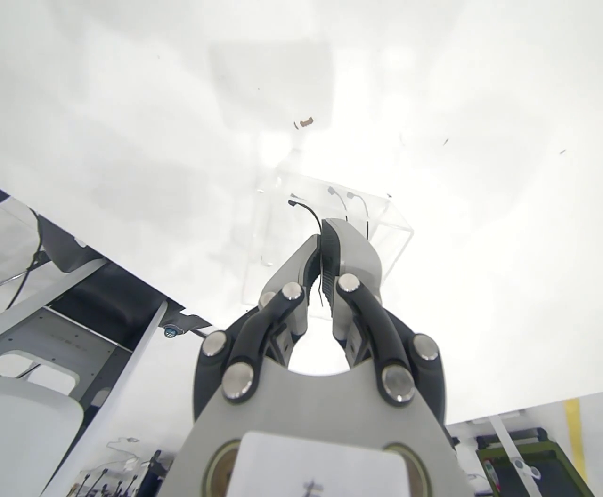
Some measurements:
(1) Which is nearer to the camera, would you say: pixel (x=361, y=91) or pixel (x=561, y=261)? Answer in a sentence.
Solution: Comparing pixel (x=361, y=91) and pixel (x=561, y=261), the smaller distance from the camera belongs to pixel (x=361, y=91).
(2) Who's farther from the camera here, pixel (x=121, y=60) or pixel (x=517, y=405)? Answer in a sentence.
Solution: As for pixel (x=121, y=60) and pixel (x=517, y=405), the farther away is pixel (x=517, y=405).
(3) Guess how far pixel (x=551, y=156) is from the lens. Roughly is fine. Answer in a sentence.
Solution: From the viewpoint of this photo, pixel (x=551, y=156) is 14 centimetres away.
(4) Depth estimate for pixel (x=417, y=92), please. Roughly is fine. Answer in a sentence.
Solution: Seen from the camera, pixel (x=417, y=92) lies at a depth of 12 centimetres.
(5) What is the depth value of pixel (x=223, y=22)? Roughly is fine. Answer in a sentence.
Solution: From the lens, pixel (x=223, y=22) is about 11 centimetres away.
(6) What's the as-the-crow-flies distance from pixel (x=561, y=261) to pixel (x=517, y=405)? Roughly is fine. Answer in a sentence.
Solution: The actual distance between pixel (x=561, y=261) and pixel (x=517, y=405) is close to 30 centimetres.
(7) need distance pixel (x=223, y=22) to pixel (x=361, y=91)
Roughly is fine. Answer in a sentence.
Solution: The real-world distance between pixel (x=223, y=22) and pixel (x=361, y=91) is approximately 8 centimetres.
